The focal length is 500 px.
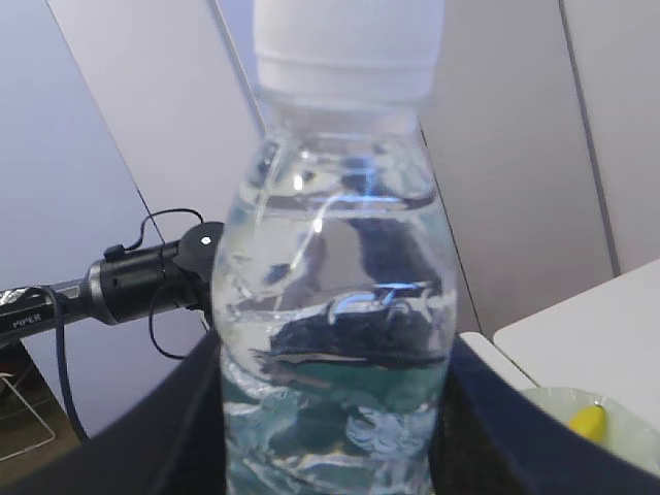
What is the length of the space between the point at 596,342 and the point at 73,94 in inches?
51.11

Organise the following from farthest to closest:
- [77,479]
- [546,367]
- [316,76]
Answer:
[546,367] → [316,76] → [77,479]

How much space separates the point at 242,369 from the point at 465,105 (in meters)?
1.397

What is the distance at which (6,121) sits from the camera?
4.293ft

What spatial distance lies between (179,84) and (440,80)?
2.231ft

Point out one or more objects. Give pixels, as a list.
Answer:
- water bottle (340, 309)

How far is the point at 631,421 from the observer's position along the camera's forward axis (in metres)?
0.576

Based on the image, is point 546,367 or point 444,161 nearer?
point 546,367

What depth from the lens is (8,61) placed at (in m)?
1.271

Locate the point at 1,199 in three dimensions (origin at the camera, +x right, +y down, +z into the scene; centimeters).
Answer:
(-87.3, -7.5, 134.7)

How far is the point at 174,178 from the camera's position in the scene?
1350 millimetres

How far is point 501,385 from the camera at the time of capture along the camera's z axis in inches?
3.46

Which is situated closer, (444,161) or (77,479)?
(77,479)

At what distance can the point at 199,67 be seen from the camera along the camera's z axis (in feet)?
4.073

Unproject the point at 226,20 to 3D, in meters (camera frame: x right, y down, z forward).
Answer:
(-0.247, -0.484, 1.186)

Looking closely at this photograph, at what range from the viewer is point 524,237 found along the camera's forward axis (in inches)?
59.41

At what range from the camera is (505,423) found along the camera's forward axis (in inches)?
2.97

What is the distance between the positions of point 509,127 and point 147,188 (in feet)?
3.292
